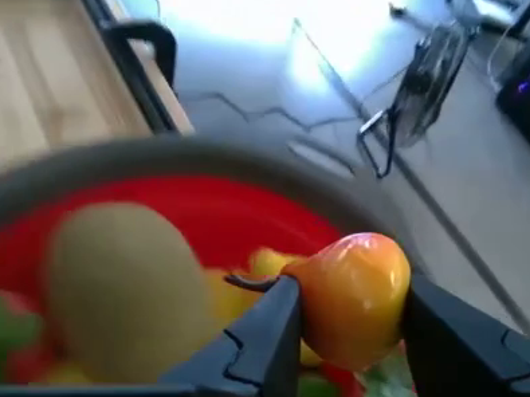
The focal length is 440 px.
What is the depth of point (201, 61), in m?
1.84
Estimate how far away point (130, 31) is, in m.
0.49
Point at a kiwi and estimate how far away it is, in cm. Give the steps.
Position in the image: (129, 294)
Endpoints: (57, 322), (196, 259)
Apparent size = sqrt((196 - 57)^2 + (322 - 259)^2) = 153 px
Physical size: about 4.6 cm
Depth = focal length * physical size / apparent size = 440 * 4.6 / 153 = 13.2 cm
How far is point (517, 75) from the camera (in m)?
2.47
